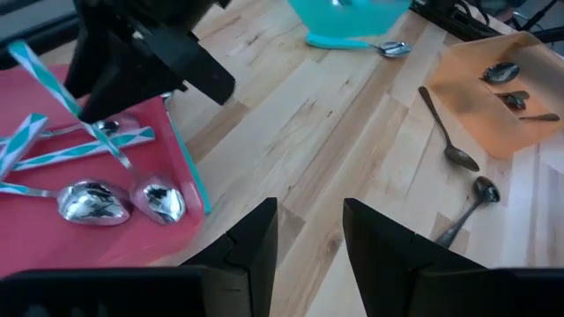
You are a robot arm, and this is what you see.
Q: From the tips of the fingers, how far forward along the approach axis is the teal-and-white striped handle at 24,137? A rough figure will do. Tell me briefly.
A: 145 mm in the pointing direction.
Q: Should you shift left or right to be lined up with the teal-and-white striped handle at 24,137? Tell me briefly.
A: Left, I think.
